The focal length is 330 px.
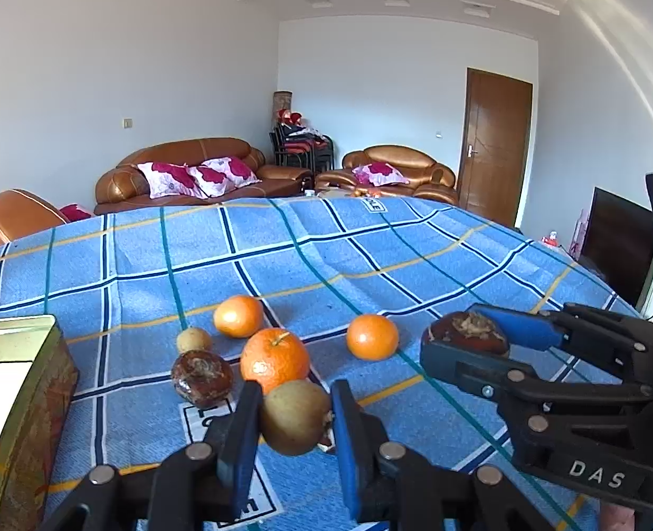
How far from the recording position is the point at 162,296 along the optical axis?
29.2 cm

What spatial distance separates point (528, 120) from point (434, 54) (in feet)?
4.739

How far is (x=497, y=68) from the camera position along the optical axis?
125.79 inches

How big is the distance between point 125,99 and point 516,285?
3.045 metres

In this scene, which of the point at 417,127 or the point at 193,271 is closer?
the point at 193,271

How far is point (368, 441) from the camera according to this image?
0.079 metres

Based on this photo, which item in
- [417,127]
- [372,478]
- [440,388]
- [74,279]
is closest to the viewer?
[372,478]

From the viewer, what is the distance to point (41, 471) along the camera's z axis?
0.099 m

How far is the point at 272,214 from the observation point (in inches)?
16.51

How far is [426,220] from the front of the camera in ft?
1.665

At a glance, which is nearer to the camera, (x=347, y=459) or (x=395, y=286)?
(x=347, y=459)

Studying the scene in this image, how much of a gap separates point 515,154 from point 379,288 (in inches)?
169.53

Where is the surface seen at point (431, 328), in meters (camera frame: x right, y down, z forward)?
(0.054, 0.031, 0.155)

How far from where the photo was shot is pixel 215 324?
0.823ft

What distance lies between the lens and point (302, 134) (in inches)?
151.19

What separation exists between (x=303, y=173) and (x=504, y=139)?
2.664m

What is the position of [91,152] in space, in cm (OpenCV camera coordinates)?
(-184.9, -99.6, 199.8)

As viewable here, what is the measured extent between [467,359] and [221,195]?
2611mm

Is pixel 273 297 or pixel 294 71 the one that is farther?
pixel 294 71

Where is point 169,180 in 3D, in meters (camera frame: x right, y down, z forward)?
(-1.146, -0.665, 2.157)

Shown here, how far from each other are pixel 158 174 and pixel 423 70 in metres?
3.439

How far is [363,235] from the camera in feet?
1.460

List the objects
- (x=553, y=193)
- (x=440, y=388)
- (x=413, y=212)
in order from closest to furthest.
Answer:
(x=440, y=388) < (x=413, y=212) < (x=553, y=193)
